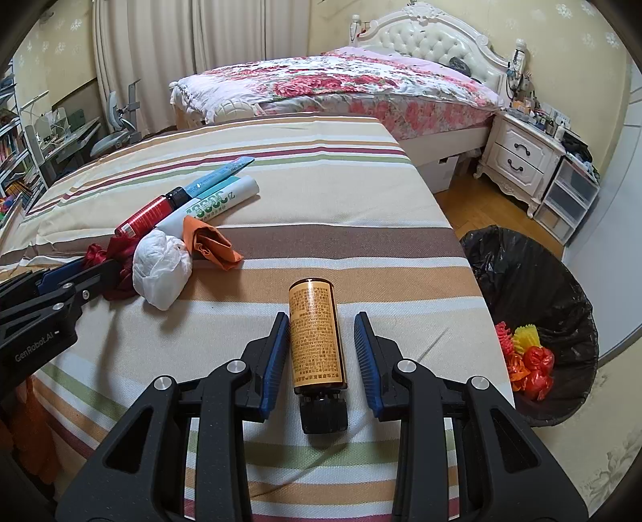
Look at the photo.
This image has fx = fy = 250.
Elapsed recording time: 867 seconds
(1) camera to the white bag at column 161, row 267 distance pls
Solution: approximately 11.3 cm
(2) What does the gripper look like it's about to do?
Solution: It seems to be about to grasp the small bottle with the amber label lying between its jaws.
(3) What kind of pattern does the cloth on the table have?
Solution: It has stripes in beige, brown, white, green and dark red.
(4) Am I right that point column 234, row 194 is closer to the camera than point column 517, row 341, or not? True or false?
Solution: true
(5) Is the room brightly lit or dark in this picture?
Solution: Brightly lit
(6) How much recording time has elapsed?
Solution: 867 seconds
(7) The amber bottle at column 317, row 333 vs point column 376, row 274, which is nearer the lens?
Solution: the amber bottle at column 317, row 333
